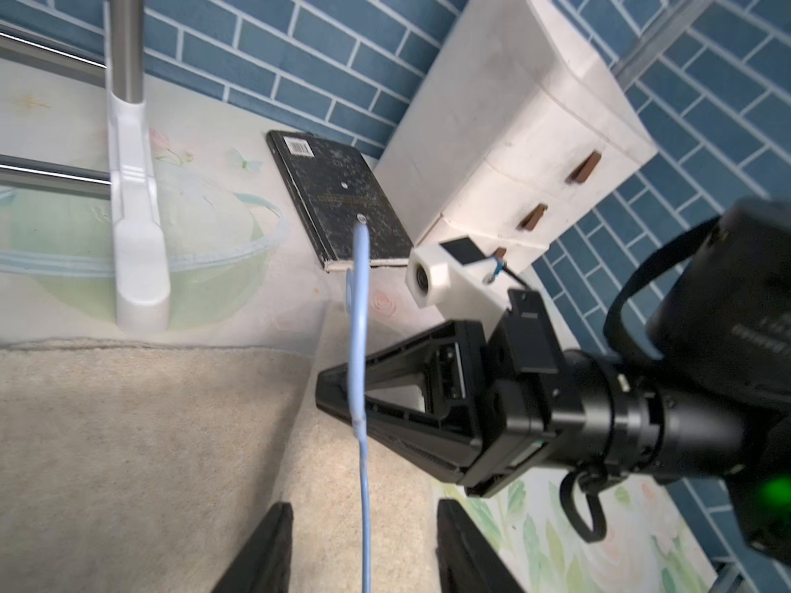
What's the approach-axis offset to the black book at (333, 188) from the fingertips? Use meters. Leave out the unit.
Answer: 0.40
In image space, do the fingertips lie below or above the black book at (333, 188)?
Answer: below
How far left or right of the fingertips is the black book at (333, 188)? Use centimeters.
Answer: left 4
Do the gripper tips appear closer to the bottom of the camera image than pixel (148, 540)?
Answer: no
